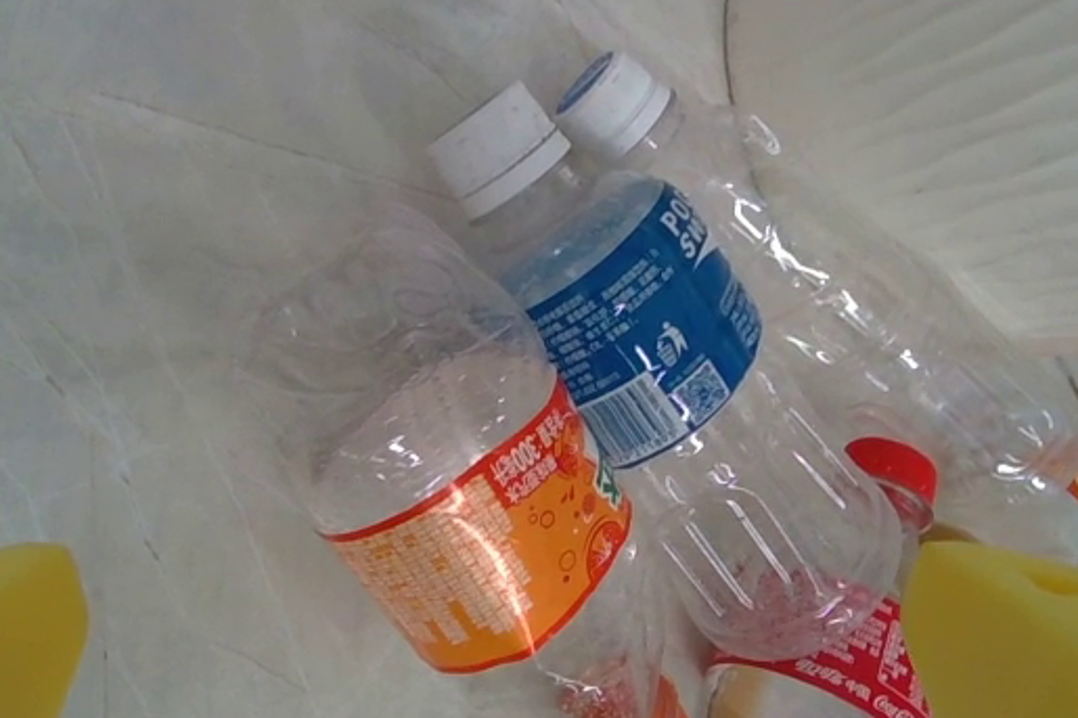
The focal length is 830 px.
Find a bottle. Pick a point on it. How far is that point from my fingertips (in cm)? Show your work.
Where the fingertips would meet: at (493, 587), depth ≈ 9.3 cm
Bottle: at (779, 541), depth ≈ 20.1 cm
Ahead = object depth − fingertip depth = 20.1 − 9.3 = 10.8 cm
Right of the fingertips ≈ 7.1 cm
Down from the fingertips ≈ 3.0 cm
Distance = √(ahead² + right² + down²) = √(10.8² + 7.1² + 3.0²) = 13.3 cm
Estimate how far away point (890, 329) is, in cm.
27.5
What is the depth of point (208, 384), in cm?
18.3
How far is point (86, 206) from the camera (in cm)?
17.6
